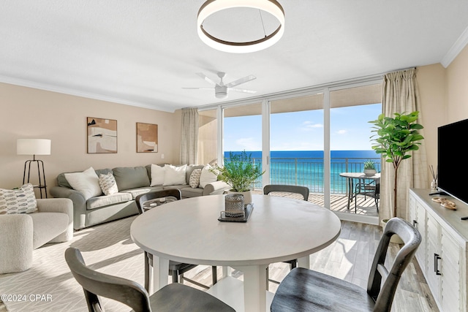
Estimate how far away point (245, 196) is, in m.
1.578
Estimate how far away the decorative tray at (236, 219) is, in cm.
133.8
